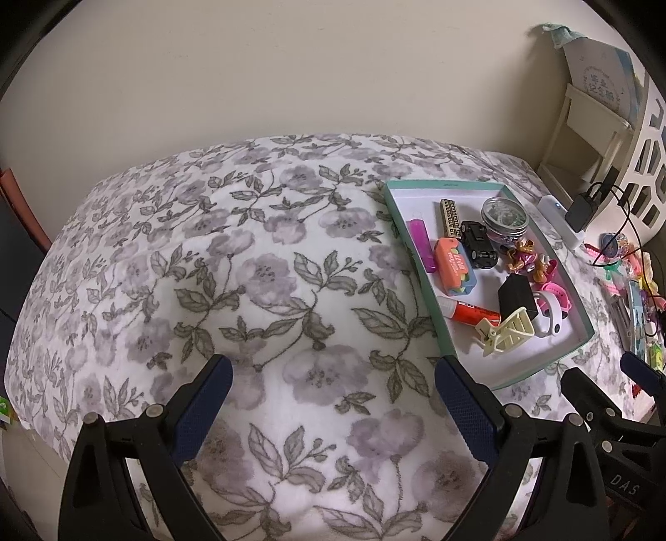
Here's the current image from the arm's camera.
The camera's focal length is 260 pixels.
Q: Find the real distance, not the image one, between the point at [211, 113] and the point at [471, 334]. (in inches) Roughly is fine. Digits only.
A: 25
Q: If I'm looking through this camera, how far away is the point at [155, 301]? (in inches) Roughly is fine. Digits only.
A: 11
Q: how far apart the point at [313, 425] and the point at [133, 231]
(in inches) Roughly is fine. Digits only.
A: 17
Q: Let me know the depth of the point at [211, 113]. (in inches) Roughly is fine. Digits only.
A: 17
